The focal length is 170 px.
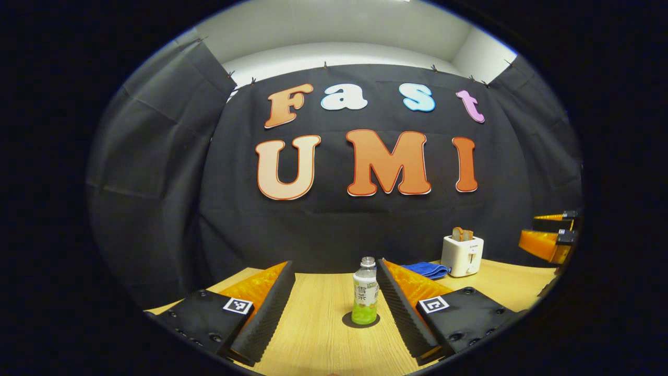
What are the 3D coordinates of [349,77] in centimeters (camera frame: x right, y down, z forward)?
(10.6, -83.1, 82.8)

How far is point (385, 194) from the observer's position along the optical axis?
2.040 feet

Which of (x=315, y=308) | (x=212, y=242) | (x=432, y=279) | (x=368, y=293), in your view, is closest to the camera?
(x=368, y=293)

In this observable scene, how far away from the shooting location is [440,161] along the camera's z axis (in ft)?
2.045

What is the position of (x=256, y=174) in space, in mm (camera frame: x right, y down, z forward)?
(-346, -88, 694)

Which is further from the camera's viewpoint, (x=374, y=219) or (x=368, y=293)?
(x=374, y=219)

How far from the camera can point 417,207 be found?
0.612 m

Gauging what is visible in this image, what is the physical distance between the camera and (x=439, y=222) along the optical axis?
1.983 feet

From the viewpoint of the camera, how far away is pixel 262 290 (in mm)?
91

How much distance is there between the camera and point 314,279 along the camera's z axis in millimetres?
566

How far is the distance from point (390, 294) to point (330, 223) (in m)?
0.536

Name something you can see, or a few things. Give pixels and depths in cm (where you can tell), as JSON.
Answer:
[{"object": "water bottle", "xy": [366, 298]}, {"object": "white toaster", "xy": [463, 254], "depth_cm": 41.5}, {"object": "wooden table", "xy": [313, 333]}, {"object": "folded blue towel", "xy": [429, 270], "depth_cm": 48.6}]

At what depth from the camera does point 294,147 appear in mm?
704

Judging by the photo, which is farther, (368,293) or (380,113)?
(380,113)

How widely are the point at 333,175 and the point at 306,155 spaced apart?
155mm

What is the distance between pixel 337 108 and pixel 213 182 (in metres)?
0.747

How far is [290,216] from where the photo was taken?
0.642 m

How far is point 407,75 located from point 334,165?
35.63 inches
